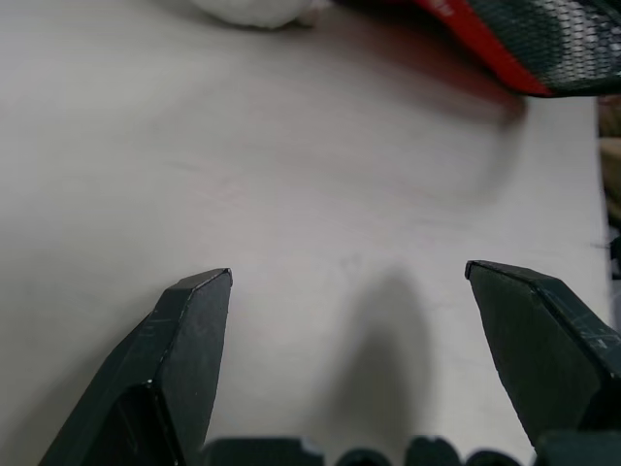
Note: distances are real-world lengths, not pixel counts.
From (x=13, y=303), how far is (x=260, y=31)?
6.58 inches

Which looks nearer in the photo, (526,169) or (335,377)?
(335,377)

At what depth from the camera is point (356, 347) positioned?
0.111 meters

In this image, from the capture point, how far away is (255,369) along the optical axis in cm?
10.1

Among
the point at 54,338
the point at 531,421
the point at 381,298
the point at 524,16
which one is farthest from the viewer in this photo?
the point at 524,16

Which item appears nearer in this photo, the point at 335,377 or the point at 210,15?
the point at 335,377

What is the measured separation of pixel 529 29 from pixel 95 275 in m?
0.199

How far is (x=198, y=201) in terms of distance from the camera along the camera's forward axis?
0.421 ft

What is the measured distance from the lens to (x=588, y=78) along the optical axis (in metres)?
0.171

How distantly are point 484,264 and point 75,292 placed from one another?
109 mm

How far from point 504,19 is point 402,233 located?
116mm

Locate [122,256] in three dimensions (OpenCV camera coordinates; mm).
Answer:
(-56, 6, 111)

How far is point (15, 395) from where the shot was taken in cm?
8.7

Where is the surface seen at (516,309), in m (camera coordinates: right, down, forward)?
(0.043, 0.015, 0.081)

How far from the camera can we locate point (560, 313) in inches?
2.70

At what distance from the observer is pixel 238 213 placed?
129 mm

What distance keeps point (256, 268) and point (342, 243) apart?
3.1 centimetres

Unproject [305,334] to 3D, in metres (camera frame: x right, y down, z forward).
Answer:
(-0.002, 0.028, 0.109)

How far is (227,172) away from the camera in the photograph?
0.138 meters

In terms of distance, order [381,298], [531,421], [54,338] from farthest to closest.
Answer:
1. [381,298]
2. [54,338]
3. [531,421]

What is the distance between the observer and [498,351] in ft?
0.290

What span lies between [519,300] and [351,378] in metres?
0.049
